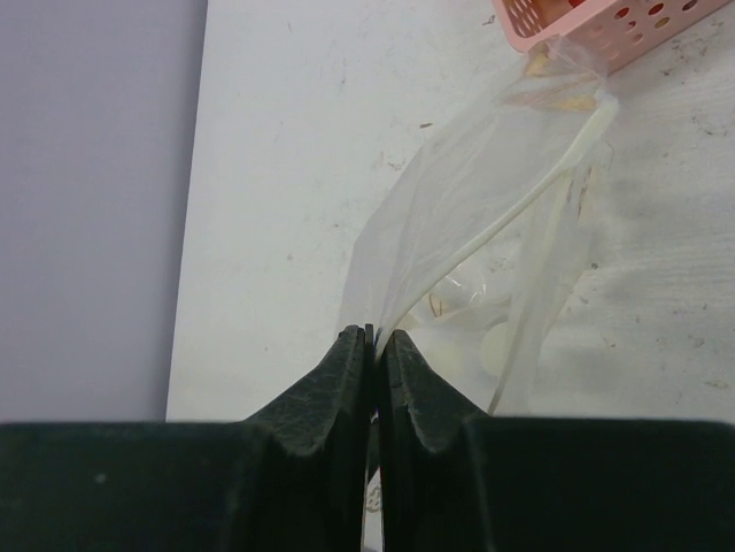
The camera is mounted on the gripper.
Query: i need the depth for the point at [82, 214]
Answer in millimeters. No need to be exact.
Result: Approximately 604 millimetres.
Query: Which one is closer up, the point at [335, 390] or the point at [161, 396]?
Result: The point at [335, 390].
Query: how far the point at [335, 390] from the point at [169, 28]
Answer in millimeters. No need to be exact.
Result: Approximately 749 millimetres.
